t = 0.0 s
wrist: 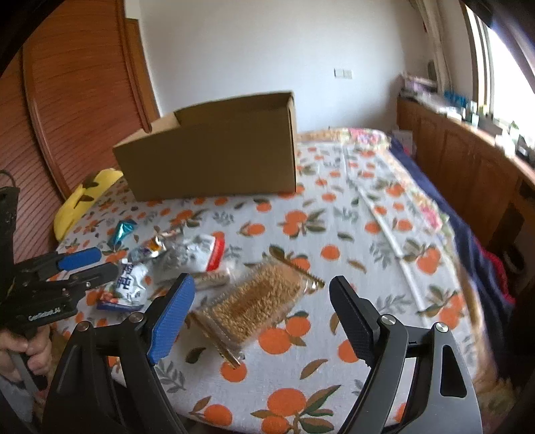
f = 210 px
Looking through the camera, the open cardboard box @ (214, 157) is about 26.6 cm away.
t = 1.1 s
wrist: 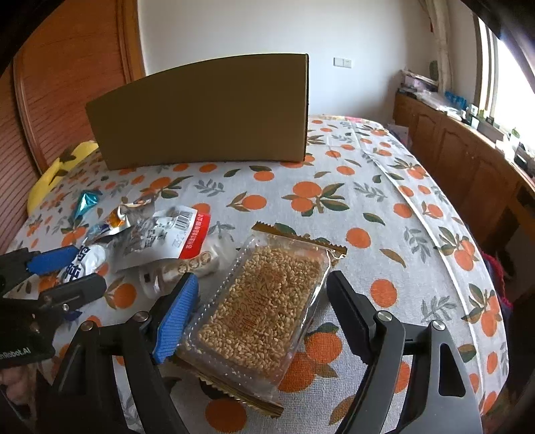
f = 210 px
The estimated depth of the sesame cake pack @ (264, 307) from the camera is 9.1 cm.
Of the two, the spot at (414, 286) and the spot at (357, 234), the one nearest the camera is the spot at (414, 286).
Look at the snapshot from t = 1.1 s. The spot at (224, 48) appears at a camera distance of 137.6 cm.
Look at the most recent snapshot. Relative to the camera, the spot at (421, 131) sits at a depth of 119.3 cm.
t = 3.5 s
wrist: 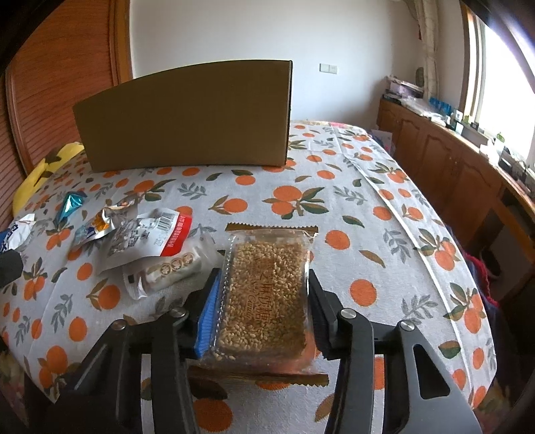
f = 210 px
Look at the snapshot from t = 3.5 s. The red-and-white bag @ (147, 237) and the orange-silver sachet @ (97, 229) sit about 6.7 cm from each other.
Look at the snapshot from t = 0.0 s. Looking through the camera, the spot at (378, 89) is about 147.8 cm away.
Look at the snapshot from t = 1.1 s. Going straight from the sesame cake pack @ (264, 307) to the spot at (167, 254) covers 6.4 cm.
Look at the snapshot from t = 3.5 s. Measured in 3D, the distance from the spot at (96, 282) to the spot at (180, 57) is 215.8 cm.
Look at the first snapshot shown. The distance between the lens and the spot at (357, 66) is 137.4 cm.
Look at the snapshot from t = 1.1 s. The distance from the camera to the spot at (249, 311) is 9.0 cm.
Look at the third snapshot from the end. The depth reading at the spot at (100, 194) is 55.2 cm.
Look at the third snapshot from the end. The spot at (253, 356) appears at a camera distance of 13.6 cm.
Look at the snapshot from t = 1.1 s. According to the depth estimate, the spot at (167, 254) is 11.1 cm from the camera.
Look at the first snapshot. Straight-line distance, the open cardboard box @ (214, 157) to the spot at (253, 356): 23.9 cm.
